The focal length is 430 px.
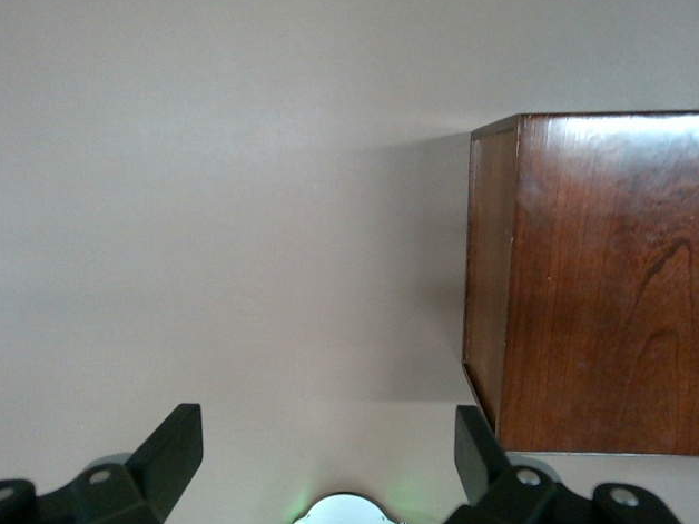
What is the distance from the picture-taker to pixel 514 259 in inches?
16.09

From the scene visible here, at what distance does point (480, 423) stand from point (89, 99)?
68.8 centimetres

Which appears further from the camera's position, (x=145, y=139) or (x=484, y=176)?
(x=145, y=139)

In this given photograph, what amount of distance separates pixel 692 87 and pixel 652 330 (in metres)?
0.364

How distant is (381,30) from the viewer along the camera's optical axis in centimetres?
56.7

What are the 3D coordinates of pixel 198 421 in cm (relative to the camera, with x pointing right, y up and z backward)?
(-5.9, -6.2, -16.8)

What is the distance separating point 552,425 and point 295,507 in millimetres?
493

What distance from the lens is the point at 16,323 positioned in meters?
0.694

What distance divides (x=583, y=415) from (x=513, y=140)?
11.32 inches

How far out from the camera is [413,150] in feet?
1.959

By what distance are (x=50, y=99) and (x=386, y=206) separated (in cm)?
50.1

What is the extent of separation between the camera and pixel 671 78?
556 millimetres

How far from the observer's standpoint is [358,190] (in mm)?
614

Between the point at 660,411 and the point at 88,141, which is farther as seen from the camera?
the point at 88,141

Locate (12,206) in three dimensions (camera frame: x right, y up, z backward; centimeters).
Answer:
(-50.8, 8.4, -65.3)

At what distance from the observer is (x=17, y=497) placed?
0.102 metres

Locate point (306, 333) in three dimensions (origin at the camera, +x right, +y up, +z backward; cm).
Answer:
(-6.6, -11.0, -66.5)

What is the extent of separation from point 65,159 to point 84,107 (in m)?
0.082

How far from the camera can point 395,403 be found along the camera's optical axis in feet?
2.231

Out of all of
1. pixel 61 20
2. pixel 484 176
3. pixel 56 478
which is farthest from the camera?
pixel 56 478

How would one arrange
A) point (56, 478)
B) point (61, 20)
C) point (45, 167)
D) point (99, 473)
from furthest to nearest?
1. point (56, 478)
2. point (45, 167)
3. point (61, 20)
4. point (99, 473)

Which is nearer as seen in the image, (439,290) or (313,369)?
(439,290)

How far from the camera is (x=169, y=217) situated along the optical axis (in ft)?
2.102
